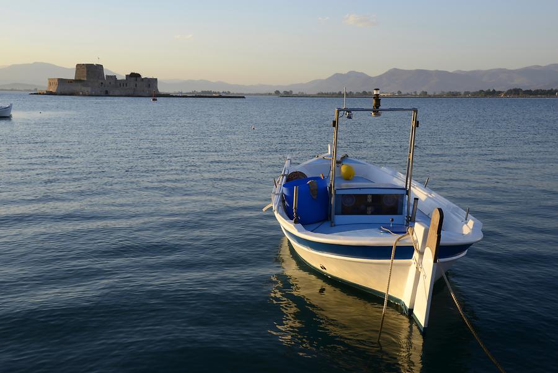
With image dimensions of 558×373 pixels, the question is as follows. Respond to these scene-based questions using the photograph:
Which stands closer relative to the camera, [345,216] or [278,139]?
[345,216]

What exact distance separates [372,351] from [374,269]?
2.19m

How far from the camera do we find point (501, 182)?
27297 millimetres

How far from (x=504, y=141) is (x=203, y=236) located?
4326cm

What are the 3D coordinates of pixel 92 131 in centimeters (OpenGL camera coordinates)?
(-2571, 750, -5994)

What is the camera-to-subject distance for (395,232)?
12500 mm

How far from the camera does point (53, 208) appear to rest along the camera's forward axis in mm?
21156

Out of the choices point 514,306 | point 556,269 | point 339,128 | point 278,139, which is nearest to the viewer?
point 514,306

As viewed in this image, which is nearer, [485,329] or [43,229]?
[485,329]

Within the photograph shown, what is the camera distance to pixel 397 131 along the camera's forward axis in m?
65.4

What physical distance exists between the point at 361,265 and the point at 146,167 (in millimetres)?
24744

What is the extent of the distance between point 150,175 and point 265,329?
68.9ft

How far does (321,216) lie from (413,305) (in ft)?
14.3

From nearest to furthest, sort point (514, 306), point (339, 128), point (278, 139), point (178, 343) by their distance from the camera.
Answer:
point (178, 343) → point (514, 306) → point (278, 139) → point (339, 128)

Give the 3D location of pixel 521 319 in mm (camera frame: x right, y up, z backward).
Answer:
(6346, -3478, -11422)

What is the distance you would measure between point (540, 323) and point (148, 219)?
610 inches

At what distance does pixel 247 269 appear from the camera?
14.7 m

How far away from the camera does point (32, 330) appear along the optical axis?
10773 mm

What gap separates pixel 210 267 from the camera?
1476 centimetres

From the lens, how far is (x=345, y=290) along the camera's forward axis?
12.8 meters

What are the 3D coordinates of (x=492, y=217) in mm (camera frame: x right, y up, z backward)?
(10040, -1457, -20484)

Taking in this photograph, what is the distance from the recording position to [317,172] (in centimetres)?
2003

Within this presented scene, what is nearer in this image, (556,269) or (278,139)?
(556,269)
